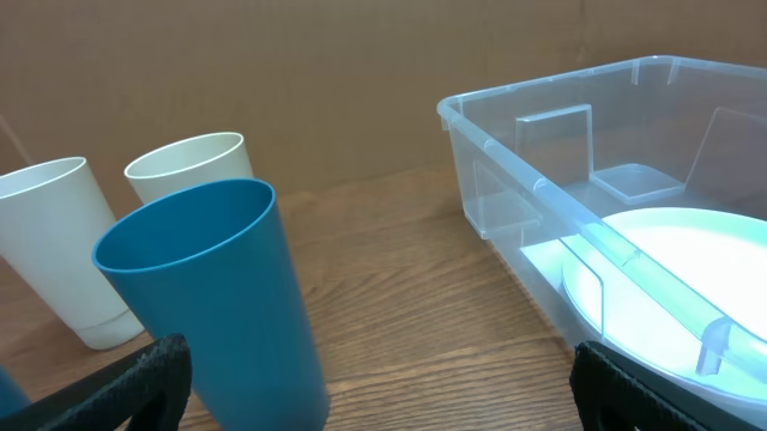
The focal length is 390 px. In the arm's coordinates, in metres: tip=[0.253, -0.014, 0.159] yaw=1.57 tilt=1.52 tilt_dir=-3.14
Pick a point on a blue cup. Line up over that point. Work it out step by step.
Blue cup: pixel (217, 226)
Spot straight below the gripper: below the picture
Offset right in the picture ≈ -0.110 m
Offset up in the picture ≈ 0.141 m
Picture right, in the arm's axes = (cos(yaw), sin(yaw)) = (cos(1.57), sin(1.57)) = (0.001, 1.000)
Picture up, in the arm's axes = (-sin(yaw), cos(yaw)) = (-1.000, 0.001)
Move = offset right × picture right + offset up × picture up = -0.110 × (0.001, 1.000) + 0.141 × (-1.000, 0.001) = (-0.141, -0.110) m
New position = tip + move = (0.253, -0.014) + (-0.141, -0.110) = (0.112, -0.124) m
Distance to move = √((-0.141)² + (-0.110)²) = 0.179 m
Lined up already (within 0.02 m)? 0.179 ≥ 0.02, so no
